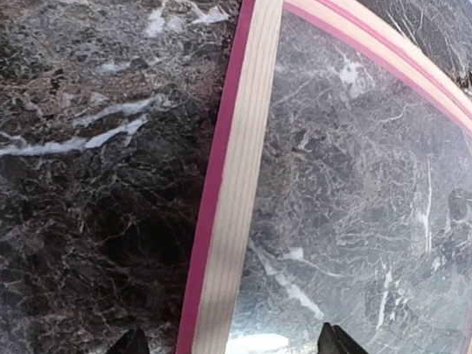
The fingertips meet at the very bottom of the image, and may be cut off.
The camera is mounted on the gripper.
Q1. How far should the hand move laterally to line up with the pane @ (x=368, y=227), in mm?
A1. Right: 79 mm.

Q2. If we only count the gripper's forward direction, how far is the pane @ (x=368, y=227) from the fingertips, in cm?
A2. 7.5 cm.

